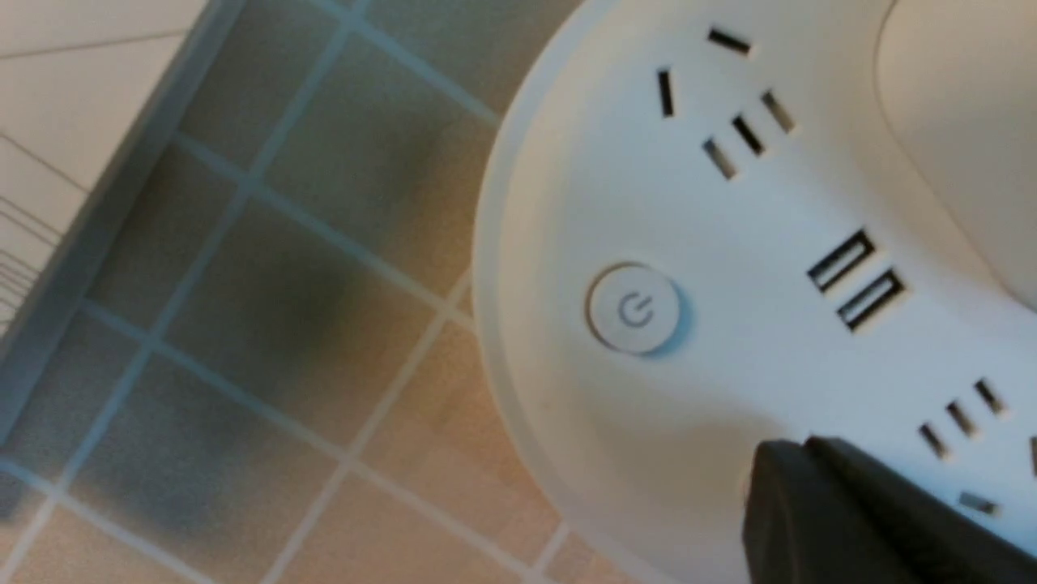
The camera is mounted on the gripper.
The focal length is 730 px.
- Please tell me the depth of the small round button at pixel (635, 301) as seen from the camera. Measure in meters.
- The range from the camera to the small round button at pixel (635, 301) is 0.121 m.
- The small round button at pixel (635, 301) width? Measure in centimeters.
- Side to side, the width of the small round button at pixel (635, 301) is about 1.5 cm.
